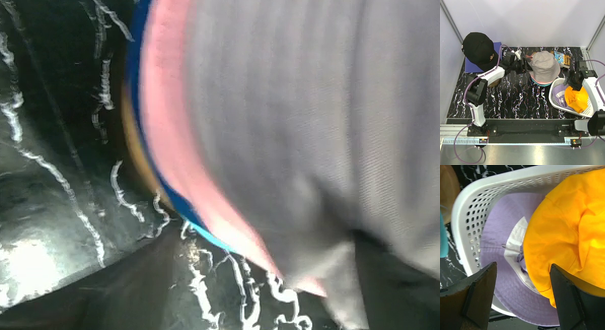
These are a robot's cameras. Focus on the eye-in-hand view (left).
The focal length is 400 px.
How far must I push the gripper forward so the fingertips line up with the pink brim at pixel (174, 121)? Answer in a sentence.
Measured along the approach axis, the fingertips are short of the pink brim at pixel (174, 121) by 0.026 metres.
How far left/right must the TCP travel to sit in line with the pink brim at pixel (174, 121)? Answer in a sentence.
The sideways correction needed to align the end effector with the pink brim at pixel (174, 121) is 0.033 metres to the left.
